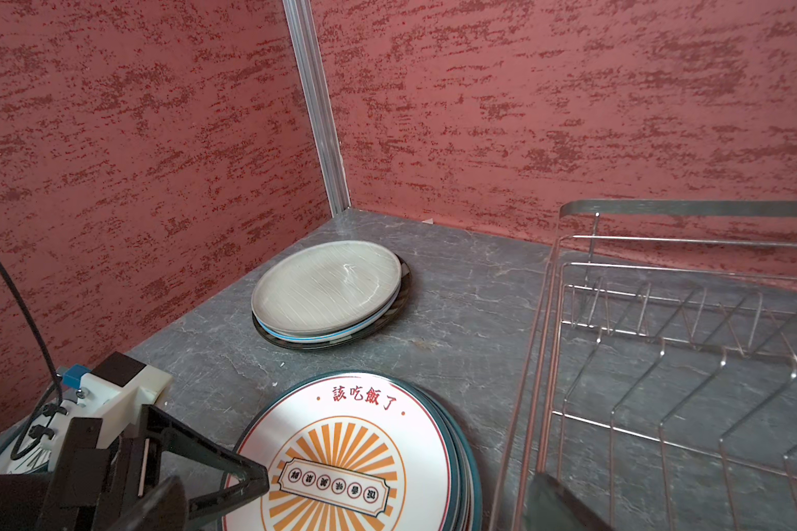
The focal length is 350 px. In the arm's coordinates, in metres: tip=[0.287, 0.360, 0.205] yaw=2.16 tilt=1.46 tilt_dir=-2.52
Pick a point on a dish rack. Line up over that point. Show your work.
Dish rack: pixel (685, 399)
Where the gripper would land: below the image
Error right in the image ≈ 0.246 m
Error up in the image ≈ 0.146 m
Image right, in the arm's axes = (cos(yaw), sin(yaw)) = (cos(2.16), sin(2.16)) = (-0.556, 0.831)
Image up, in the arm's axes = (-sin(yaw), cos(yaw)) = (-0.831, -0.556)
Move = error right × image right + error up × image up = 0.246 × (-0.556, 0.831) + 0.146 × (-0.831, -0.556) = (-0.258, 0.123) m
New position = tip + move = (0.287, 0.360) + (-0.258, 0.123) = (0.029, 0.483) m
Distance to move = √((-0.258)² + 0.123²) = 0.286 m
Already lined up (within 0.02 m)? 0.286 ≥ 0.02, so no
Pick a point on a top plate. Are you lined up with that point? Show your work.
Top plate: pixel (334, 281)
Where the gripper would land: below the image
Error right in the image ≈ -0.054 m
Error up in the image ≈ 0.379 m
Image right, in the arm's axes = (cos(yaw), sin(yaw)) = (cos(2.16), sin(2.16)) = (-0.556, 0.831)
Image up, in the arm's axes = (-sin(yaw), cos(yaw)) = (-0.831, -0.556)
Move = error right × image right + error up × image up = -0.054 × (-0.556, 0.831) + 0.379 × (-0.831, -0.556) = (-0.285, -0.256) m
New position = tip + move = (0.287, 0.360) + (-0.285, -0.256) = (0.002, 0.104) m
Distance to move = √((-0.285)² + (-0.256)²) = 0.383 m
Lined up (within 0.02 m)? 0.383 ≥ 0.02, so no
